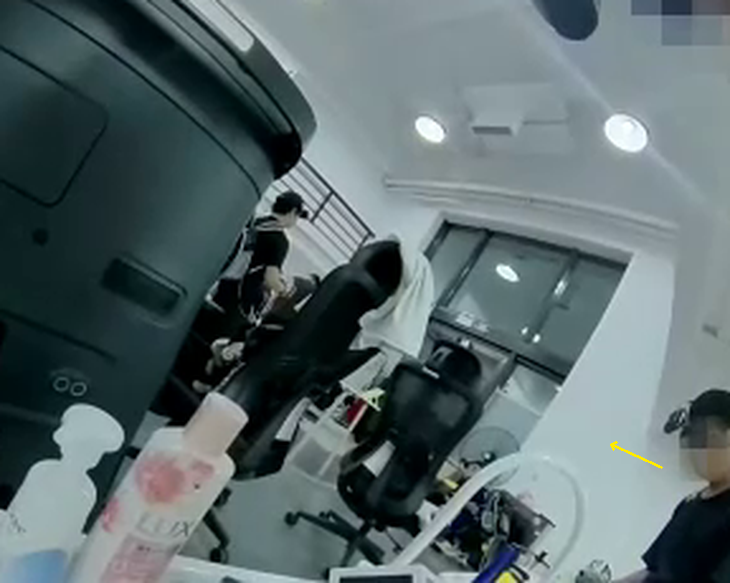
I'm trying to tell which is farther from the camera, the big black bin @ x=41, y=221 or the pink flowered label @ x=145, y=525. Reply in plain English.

That's the big black bin.

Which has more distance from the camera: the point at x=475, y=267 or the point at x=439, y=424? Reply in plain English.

I think the point at x=475, y=267.

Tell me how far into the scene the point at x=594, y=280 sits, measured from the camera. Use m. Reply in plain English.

About 5.4 metres.

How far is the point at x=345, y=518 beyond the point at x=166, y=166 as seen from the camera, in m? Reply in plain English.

Depth difference is 1.6 metres.

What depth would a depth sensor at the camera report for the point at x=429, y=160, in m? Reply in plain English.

The depth is 6.8 metres.

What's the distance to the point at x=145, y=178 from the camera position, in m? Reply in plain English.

0.4 metres or so.

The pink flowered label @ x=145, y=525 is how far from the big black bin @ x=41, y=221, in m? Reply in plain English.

About 0.4 metres apart.

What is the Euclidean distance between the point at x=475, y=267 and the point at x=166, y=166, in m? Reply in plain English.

About 6.4 metres, straight-line.

